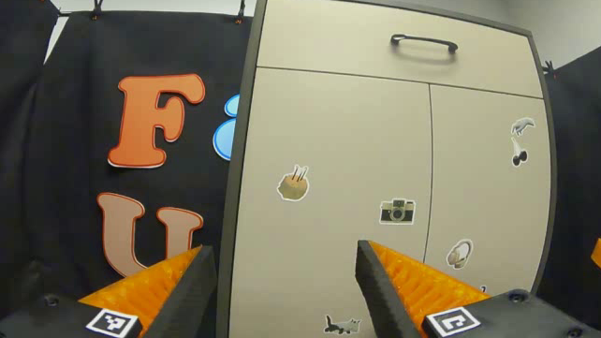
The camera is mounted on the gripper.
I'd like the distance from the camera to the surface at (339, 128). No need to be exact.
=> Somewhere near 39 cm.
From this vantage point, how far off is the surface at (470, 307)? No need to be exact.
=> About 8 cm.
So how far away from us is the surface at (526, 60) in this picture? No need to be exact.
=> Around 42 cm.
whether the surface at (523, 39) is farther from the viewer than the surface at (160, 44)
(yes/no)
=> no
How much distance separates the camera from the surface at (338, 200)? No need to be exact.
=> Approximately 38 cm.
Camera distance of the surface at (256, 70)? No need to be exact.
=> Somewhere near 39 cm.
What distance separates the surface at (256, 70) from the surface at (523, 39)? No need to be exact.
=> The distance is about 53 cm.
